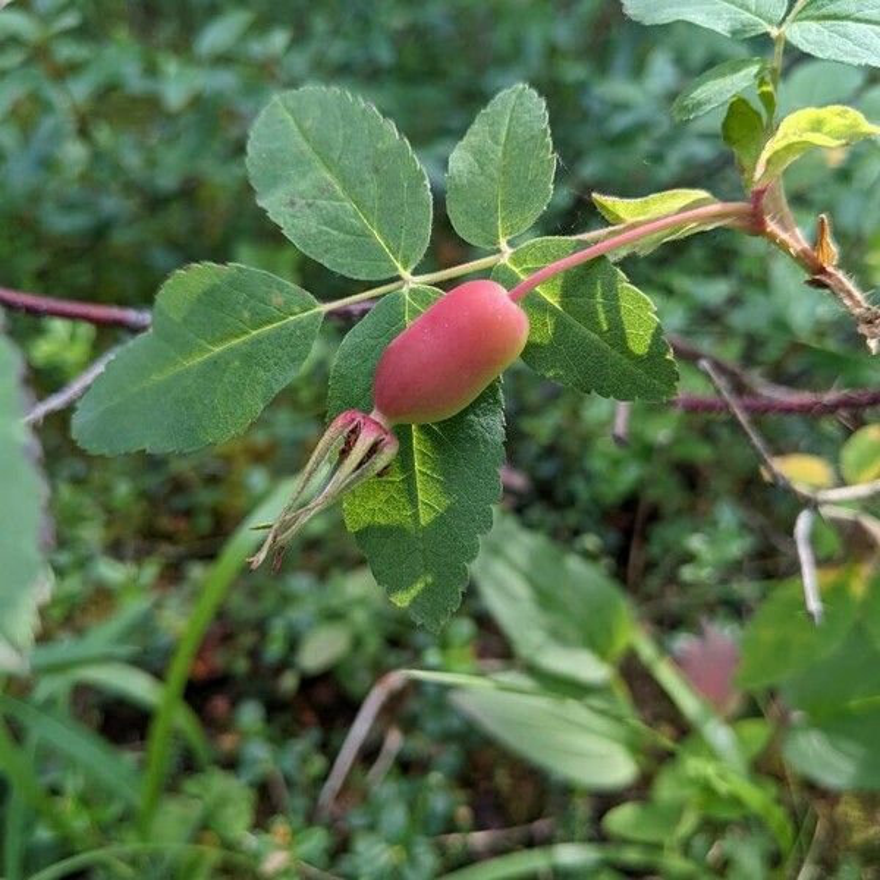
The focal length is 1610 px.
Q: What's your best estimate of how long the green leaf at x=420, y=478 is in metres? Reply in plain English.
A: Roughly 0.037 meters.
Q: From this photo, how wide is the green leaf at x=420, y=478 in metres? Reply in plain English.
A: Just about 0.018 meters.
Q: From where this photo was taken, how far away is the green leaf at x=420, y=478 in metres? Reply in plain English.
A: The depth is 0.183 meters.
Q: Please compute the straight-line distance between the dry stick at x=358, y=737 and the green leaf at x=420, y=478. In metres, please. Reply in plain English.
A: Roughly 0.203 meters.
